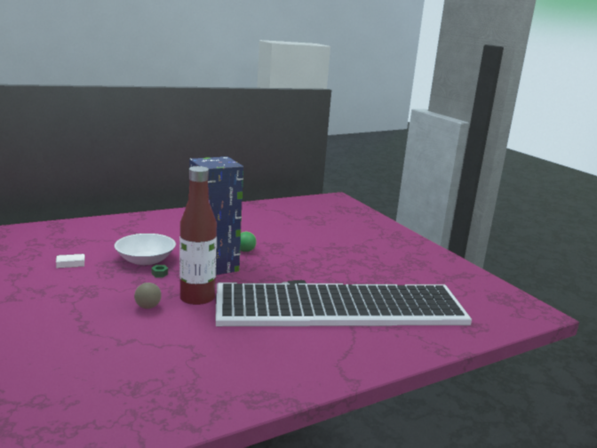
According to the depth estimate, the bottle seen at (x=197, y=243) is 953 mm from the camera.
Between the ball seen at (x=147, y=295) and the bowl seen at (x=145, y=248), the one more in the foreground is the ball.
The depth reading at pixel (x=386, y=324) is 965 mm.
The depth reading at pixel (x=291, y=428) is 751 mm.
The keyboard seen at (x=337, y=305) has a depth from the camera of 988 mm.
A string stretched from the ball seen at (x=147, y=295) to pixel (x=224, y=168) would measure 257 mm.
